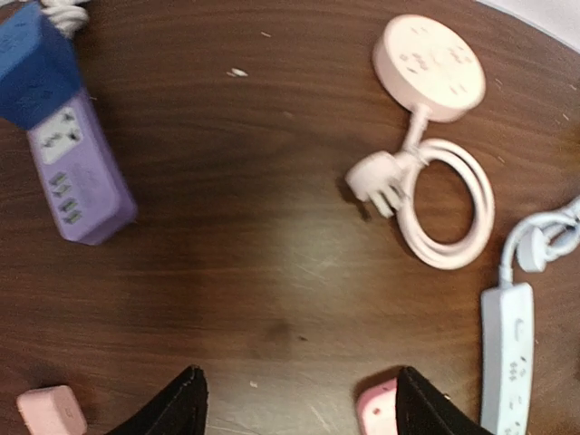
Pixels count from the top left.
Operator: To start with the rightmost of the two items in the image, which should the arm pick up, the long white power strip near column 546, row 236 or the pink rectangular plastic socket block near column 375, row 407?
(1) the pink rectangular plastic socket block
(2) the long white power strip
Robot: 2
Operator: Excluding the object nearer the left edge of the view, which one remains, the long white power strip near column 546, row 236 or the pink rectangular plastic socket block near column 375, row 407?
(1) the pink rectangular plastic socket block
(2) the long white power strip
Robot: 2
